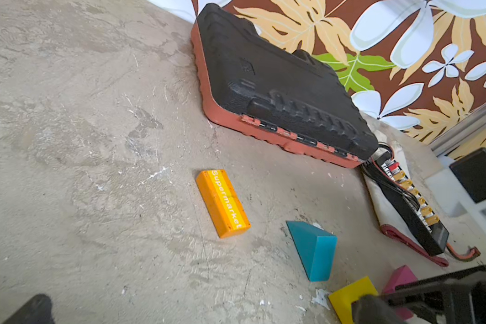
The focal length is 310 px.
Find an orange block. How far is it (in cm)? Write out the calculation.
Location: (213, 183)
Opposite edges: (209, 170), (236, 234)
Size in pixels = √((236 − 209)² + (234 − 170)²) = 69 px
Actual size ≈ 5.9 cm
Distance from the camera = focal length × actual size / size in pixels = 310 × 5.9 / 69 = 26.5 cm
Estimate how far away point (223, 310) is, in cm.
22.5
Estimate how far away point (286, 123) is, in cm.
36.4
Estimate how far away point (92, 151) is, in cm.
25.2
